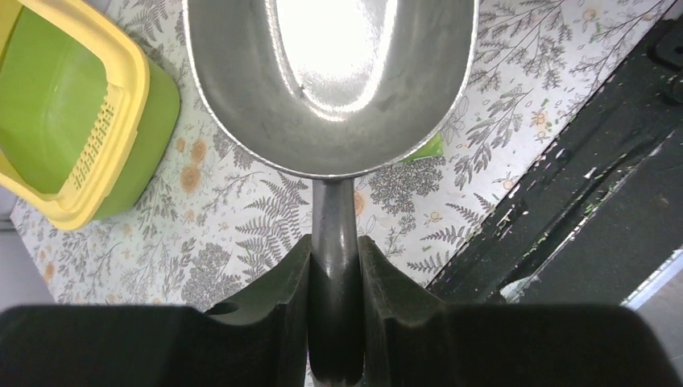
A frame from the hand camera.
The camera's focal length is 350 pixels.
Prompt: Which one is deeper in the image, the metal scoop at pixel (329, 72) or the spot at pixel (60, 111)?
Response: the spot at pixel (60, 111)

Prompt: Which one is deeper in the image, the spot at pixel (4, 201) or the spot at pixel (97, 270)?
Response: the spot at pixel (4, 201)

Prompt: Which one is deeper in the image, the spot at pixel (224, 262) or the spot at pixel (109, 260)?
Response: the spot at pixel (109, 260)

Prompt: Can you tell how far the spot at pixel (62, 72) is from the camera in centimetres? Round it.
Response: 62 centimetres

Prompt: Camera-to-spot at pixel (74, 136) range in centimetres? Round it.
Response: 60 centimetres

